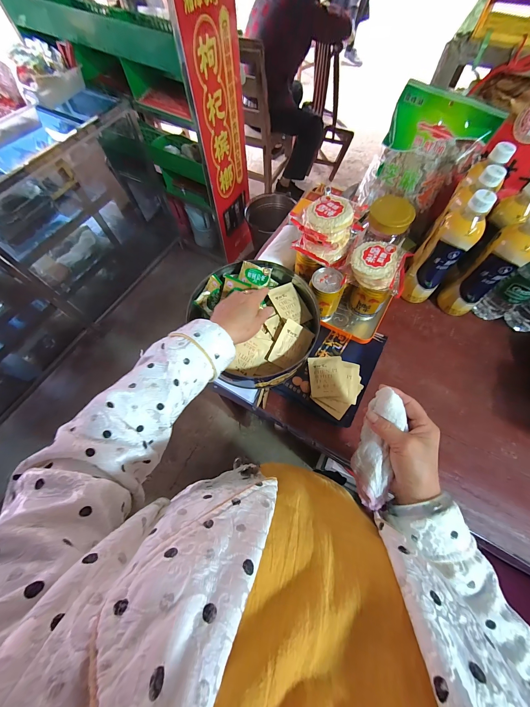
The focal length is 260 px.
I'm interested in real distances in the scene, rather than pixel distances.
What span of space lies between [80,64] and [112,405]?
1.346m

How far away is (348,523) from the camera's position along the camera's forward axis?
0.233 meters

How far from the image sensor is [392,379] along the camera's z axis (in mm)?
456

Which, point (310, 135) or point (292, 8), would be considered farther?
point (310, 135)

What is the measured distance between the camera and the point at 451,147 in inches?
18.21

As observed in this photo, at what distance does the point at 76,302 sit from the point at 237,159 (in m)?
0.994

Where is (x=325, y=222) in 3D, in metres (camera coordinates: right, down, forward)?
(0.092, -0.201, 0.396)

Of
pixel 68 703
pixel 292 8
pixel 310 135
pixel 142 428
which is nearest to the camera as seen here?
pixel 68 703

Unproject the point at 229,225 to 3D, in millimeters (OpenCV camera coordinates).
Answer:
(-181, -658, 1328)

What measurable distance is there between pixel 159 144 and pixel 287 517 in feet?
4.702

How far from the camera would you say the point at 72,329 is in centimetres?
134.1

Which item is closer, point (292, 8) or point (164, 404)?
point (164, 404)

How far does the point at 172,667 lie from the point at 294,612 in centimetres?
7.1

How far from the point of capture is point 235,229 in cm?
136.0

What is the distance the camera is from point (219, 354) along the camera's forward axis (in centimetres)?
32.8

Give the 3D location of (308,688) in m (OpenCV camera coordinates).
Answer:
(0.021, 0.167, 0.129)

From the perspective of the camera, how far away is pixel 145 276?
1.400 metres

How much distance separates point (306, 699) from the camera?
12.4cm

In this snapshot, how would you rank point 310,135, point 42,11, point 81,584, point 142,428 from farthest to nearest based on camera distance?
point 310,135
point 42,11
point 142,428
point 81,584

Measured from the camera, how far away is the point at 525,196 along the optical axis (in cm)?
37.5

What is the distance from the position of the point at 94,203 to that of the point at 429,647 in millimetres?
1444

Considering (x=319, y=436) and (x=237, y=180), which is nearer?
(x=319, y=436)

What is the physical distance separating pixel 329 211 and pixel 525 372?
1.391ft
